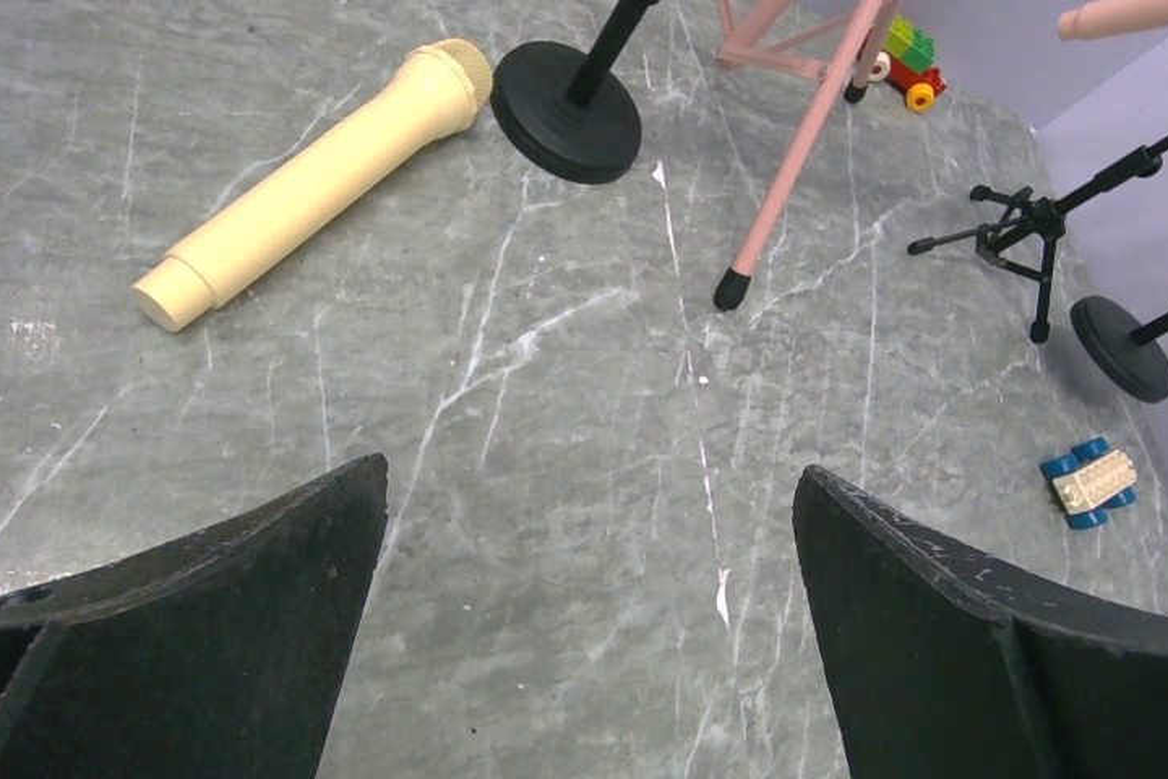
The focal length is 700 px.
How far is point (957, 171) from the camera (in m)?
0.748
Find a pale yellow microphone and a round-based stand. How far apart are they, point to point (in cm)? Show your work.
Pale yellow microphone: pixel (425, 106), depth ≈ 38.2 cm
Round-based stand: pixel (1133, 364), depth ≈ 62.7 cm
Gap across the image ≈ 58.7 cm
Depth gap = 62.7 − 38.2 = 24.5 cm
Straight-line distance = √(gap across the image² + depth gap²) = √(58.7² + 24.5²) = 63.6 cm
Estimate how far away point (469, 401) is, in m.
0.369
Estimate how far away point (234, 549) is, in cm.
9.4
